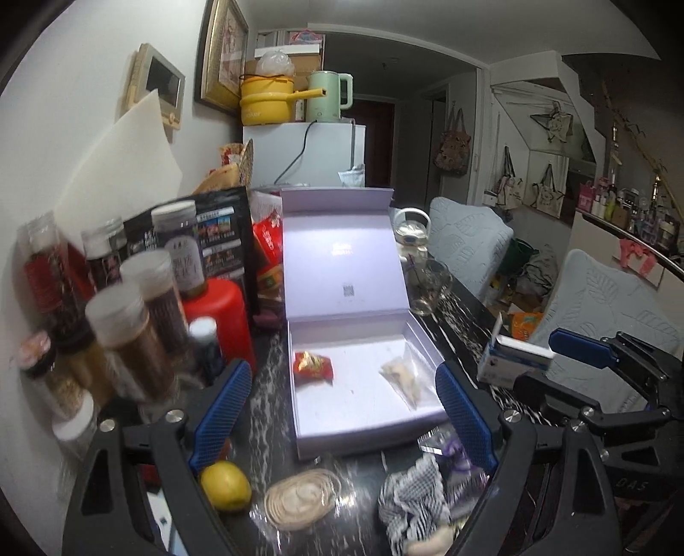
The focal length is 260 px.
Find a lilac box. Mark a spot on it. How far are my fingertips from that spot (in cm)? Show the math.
Where the fingertips would meet: at (340, 357), depth: about 13.1 cm
Lilac box: at (347, 311), depth: about 45.3 cm
Ahead = object depth - fingertip depth = 45.3 - 13.1 = 32.2 cm
Right of the fingertips: about 1.3 cm
Down from the fingertips: about 0.4 cm
Straight-line distance = sqrt(ahead^2 + right^2 + down^2) = sqrt(32.2^2 + 1.3^2 + 0.4^2) = 32.2 cm
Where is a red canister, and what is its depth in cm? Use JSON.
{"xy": [222, 302], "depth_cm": 30.6}
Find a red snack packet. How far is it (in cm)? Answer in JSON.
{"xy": [310, 365], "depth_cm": 37.4}
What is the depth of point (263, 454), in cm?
27.3
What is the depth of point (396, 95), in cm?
291.8
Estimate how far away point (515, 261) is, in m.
1.845
